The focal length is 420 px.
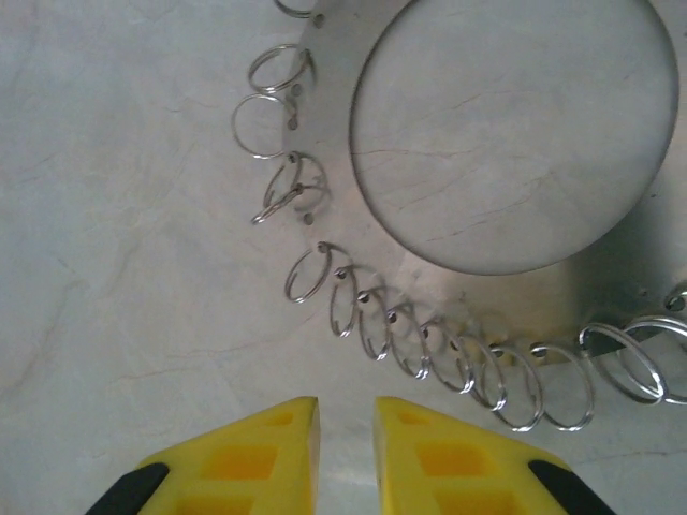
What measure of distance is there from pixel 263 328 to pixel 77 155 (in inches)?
5.60

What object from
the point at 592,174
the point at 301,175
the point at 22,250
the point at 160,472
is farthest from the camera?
the point at 22,250

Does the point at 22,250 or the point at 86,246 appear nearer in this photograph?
the point at 86,246

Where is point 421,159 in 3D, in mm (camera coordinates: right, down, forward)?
(26, -31, 131)

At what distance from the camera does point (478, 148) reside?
0.123 metres

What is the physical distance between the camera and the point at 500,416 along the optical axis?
12.9 centimetres

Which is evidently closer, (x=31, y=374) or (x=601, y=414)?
(x=601, y=414)

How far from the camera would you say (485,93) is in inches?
4.72

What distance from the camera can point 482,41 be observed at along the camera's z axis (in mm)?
119

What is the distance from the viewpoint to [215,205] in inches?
6.92

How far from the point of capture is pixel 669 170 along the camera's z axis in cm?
10.2

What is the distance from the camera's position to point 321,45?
5.62 inches

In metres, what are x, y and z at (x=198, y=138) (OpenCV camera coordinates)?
(-0.059, -0.050, 0.176)

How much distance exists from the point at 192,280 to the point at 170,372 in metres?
0.051

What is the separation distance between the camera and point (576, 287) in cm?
11.5

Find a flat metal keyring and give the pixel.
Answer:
[330, 75]

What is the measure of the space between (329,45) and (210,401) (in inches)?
6.17

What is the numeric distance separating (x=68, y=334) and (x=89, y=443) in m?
0.067
